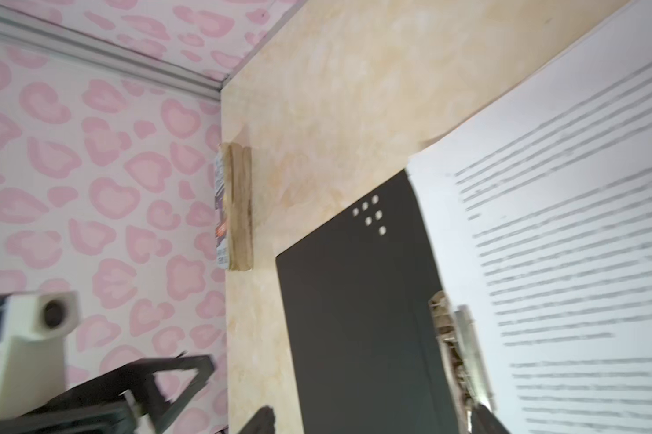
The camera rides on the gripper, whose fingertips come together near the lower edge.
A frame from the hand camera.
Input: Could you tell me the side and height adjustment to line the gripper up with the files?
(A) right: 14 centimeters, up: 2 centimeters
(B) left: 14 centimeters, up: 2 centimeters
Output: A
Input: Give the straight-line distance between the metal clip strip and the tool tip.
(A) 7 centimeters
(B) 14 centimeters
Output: B
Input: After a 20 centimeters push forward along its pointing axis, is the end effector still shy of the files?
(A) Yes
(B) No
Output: B
